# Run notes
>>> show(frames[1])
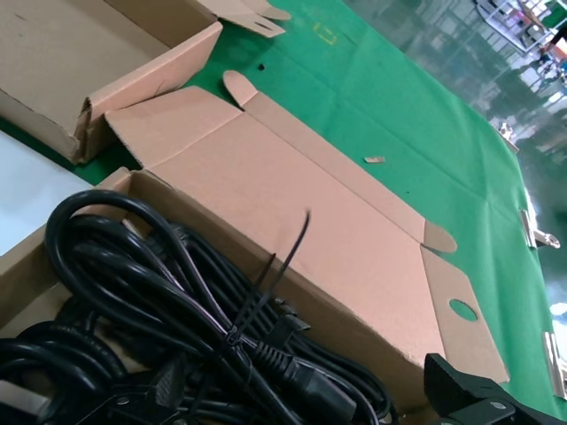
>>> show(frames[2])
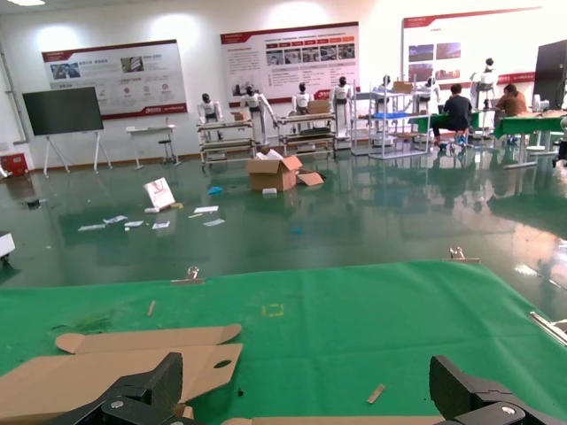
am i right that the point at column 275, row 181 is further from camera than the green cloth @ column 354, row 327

yes

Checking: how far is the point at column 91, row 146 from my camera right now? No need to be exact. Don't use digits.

six thousand five hundred eight millimetres

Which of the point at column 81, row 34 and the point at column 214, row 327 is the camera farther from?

the point at column 81, row 34

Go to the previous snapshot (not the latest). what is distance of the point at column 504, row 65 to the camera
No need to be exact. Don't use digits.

four thousand eight hundred seventy-four millimetres

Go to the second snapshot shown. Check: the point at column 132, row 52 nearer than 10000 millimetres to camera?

yes

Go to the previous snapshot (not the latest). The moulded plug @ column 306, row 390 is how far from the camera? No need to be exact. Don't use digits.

one hundred seventy millimetres

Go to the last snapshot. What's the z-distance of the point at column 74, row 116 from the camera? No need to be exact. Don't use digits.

six thousand one hundred thirty millimetres

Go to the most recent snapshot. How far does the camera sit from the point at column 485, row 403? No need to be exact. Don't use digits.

one hundred twenty-one millimetres

